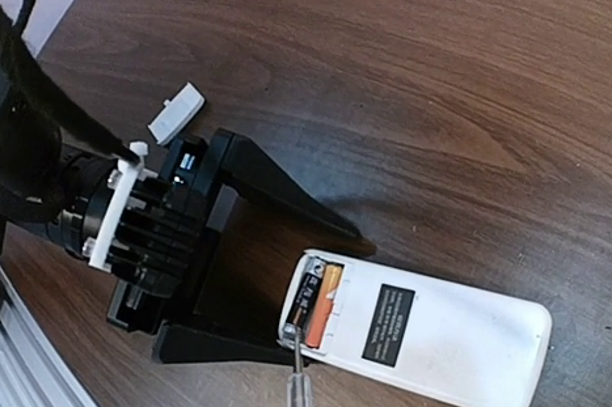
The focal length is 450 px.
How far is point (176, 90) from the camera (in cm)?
33.8
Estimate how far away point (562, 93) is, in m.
0.20
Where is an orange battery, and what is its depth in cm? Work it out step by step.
Position in the image: (323, 309)
Opposite edges: (310, 347), (336, 265)
Size in pixels = √((336 - 310)² + (347 - 265)²) = 86 px
True size ≈ 4.4 cm
Distance from the camera = focal length × true size / size in pixels = 450 × 4.4 / 86 = 23.0 cm
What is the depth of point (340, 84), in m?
0.27
